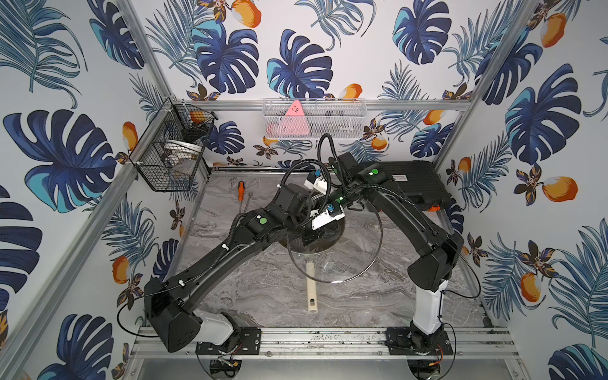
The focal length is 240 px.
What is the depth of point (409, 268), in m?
0.552
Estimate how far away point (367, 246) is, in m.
0.979
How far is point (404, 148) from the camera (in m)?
1.147
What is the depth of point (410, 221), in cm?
51.5
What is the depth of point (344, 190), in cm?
65.5
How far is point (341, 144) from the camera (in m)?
1.133
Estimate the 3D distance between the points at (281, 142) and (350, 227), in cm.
50.8
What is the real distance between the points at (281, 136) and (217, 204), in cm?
46.5
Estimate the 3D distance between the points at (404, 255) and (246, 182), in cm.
81.0
